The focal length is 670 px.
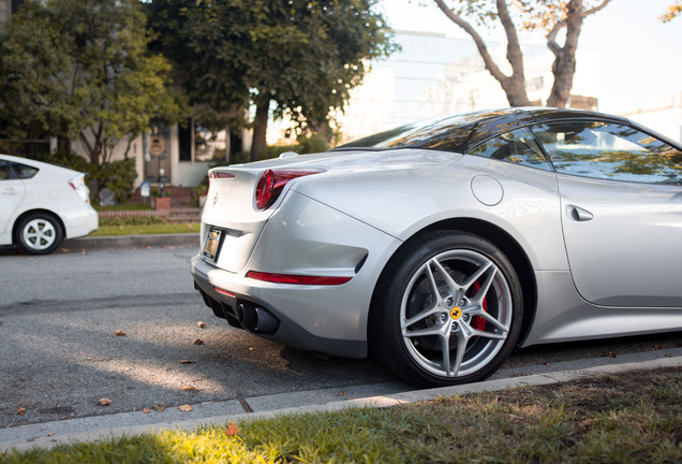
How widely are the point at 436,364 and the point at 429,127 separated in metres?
1.53

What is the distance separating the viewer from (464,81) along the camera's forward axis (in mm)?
65250

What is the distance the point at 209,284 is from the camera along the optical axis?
3785 millimetres

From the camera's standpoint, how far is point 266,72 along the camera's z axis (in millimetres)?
16266

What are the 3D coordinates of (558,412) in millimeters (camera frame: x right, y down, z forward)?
(912, 759, 2820)

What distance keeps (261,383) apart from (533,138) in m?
2.12

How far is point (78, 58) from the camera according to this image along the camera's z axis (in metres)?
15.8

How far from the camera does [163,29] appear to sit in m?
17.8

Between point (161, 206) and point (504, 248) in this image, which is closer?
point (504, 248)

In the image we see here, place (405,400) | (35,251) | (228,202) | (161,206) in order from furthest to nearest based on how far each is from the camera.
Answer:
1. (161,206)
2. (35,251)
3. (228,202)
4. (405,400)

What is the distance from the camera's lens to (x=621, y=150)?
420 cm

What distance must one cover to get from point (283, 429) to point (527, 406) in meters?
1.07

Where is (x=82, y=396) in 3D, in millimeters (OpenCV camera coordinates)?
(-1362, 866, 3531)

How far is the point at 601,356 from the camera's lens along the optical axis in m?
4.23

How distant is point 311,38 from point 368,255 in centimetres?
1409

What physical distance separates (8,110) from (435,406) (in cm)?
1494

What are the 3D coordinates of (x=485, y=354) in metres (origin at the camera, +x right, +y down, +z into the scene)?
(0.77, 0.66, 3.60)

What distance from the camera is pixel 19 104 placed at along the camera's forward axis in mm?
14891

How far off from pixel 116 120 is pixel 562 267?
13806mm

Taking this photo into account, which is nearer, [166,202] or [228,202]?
[228,202]

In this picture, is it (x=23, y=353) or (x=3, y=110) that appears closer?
(x=23, y=353)

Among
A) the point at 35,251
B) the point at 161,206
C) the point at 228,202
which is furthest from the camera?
the point at 161,206

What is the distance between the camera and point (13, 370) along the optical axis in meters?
3.96
